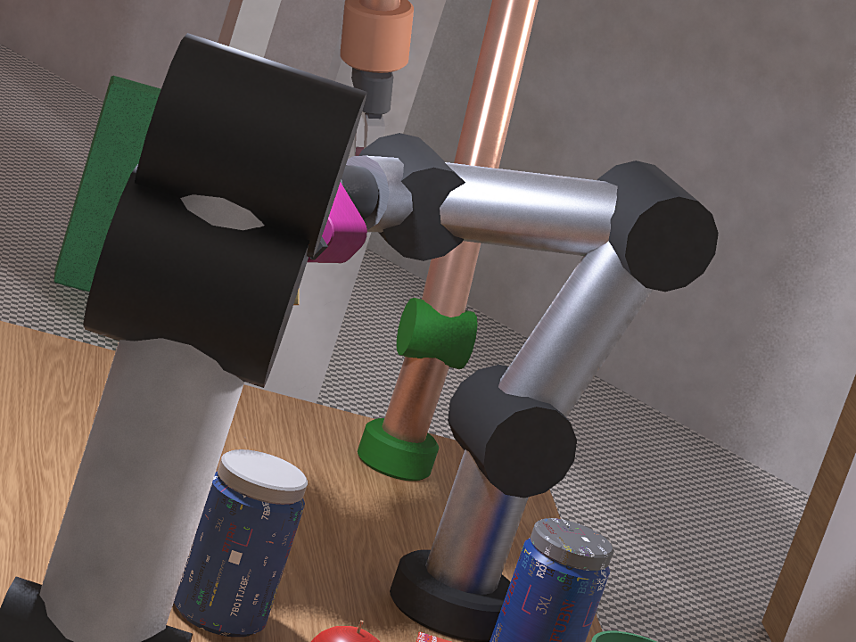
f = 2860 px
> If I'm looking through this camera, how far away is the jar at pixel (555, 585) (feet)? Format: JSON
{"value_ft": 7.6}
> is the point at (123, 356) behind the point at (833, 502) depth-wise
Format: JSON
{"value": false}
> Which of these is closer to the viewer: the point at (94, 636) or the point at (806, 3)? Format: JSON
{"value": "point at (94, 636)"}
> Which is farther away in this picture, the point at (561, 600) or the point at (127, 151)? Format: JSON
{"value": "point at (127, 151)"}
